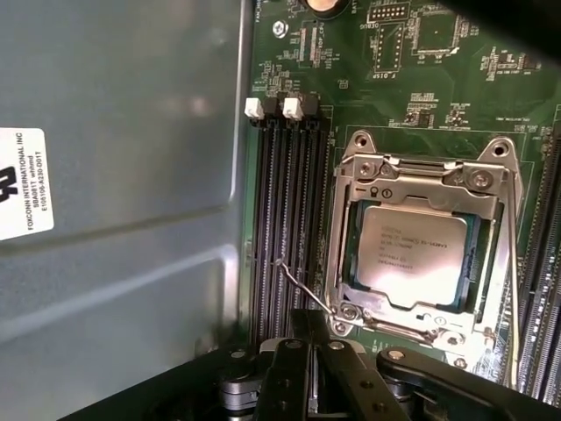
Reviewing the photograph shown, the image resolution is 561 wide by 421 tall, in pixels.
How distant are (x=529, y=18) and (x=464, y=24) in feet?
0.070

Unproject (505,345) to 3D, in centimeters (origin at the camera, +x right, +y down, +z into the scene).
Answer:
(9.4, 5.5, 14.4)

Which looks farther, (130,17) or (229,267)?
(229,267)

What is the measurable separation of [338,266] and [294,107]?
0.255ft

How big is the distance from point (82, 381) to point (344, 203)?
0.421ft

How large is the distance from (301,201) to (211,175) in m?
0.046

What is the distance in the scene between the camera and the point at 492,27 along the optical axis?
132mm

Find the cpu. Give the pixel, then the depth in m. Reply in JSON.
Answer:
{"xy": [412, 258], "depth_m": 0.149}

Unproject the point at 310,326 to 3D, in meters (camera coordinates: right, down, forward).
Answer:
(0.011, 0.043, 0.133)

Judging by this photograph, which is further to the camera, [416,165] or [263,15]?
[263,15]

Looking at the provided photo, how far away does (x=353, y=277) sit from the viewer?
0.537 ft

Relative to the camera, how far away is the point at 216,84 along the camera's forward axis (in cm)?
16.3

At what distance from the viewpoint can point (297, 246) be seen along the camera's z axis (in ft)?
0.593

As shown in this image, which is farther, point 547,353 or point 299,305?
point 299,305

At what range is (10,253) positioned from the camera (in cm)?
9.6

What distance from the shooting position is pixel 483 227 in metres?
0.138

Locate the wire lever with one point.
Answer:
[301, 285]

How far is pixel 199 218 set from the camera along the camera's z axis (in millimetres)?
167

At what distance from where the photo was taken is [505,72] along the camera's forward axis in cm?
13.2
